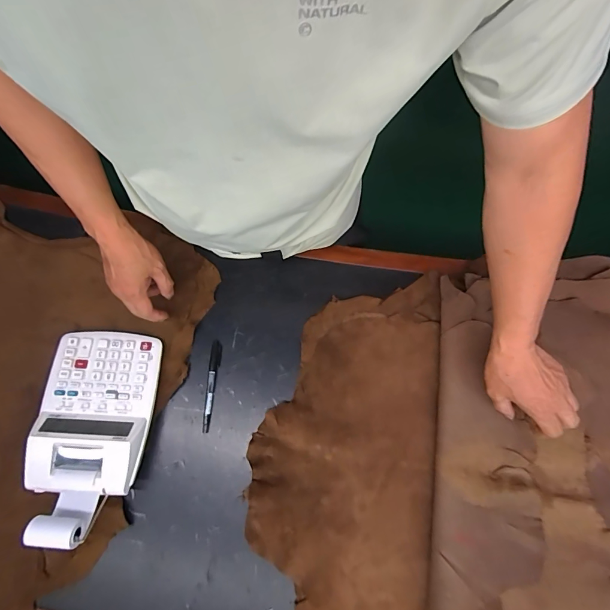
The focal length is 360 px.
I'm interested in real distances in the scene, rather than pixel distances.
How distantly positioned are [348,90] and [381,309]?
15.36 inches

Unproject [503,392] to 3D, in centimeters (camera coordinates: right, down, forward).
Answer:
(24.7, 10.9, 44.8)

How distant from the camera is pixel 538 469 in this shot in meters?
0.491

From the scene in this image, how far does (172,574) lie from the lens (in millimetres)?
504

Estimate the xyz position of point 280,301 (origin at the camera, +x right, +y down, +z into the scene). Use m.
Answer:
(-0.041, -0.007, 0.603)

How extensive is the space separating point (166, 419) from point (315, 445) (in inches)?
9.21

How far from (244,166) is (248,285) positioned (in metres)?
0.316

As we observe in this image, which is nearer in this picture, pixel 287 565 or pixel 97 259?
pixel 287 565

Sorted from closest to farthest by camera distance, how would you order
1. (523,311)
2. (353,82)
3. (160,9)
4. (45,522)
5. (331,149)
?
(160,9), (353,82), (331,149), (523,311), (45,522)

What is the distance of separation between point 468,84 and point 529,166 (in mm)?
96

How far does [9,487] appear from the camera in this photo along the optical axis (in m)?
0.539

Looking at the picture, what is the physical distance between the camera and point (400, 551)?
0.487 meters

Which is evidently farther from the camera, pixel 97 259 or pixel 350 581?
pixel 97 259

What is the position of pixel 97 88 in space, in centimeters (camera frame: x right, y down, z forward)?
(-13.9, -14.5, 24.1)

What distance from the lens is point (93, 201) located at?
43.7 centimetres

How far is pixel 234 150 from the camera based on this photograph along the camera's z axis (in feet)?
0.964

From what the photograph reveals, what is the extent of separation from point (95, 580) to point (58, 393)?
269 mm

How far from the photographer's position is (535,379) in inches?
16.85

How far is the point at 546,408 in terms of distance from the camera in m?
0.431

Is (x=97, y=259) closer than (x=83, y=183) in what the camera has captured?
No

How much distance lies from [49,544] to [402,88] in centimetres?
61.7

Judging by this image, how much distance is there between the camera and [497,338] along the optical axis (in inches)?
16.95

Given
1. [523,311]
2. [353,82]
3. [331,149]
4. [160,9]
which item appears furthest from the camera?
[523,311]
